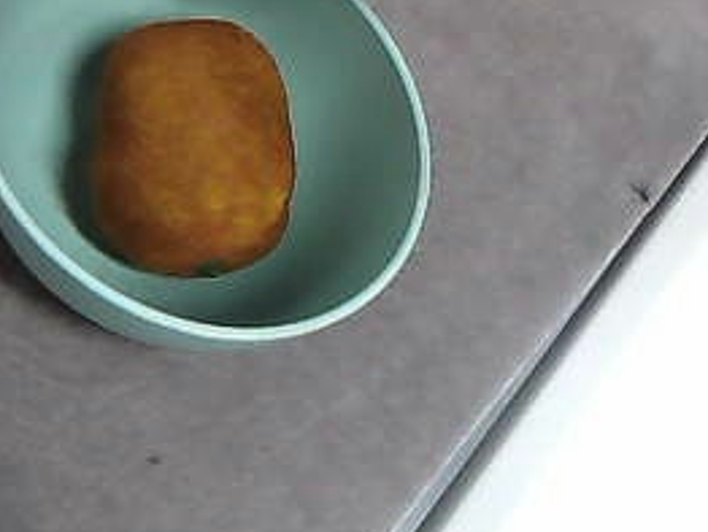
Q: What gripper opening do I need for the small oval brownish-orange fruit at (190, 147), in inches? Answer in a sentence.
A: Measured across, the small oval brownish-orange fruit at (190, 147) comes to 2.1 in.
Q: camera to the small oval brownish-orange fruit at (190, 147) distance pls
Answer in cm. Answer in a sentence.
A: The small oval brownish-orange fruit at (190, 147) appears at a camera distance of 31.0 cm.
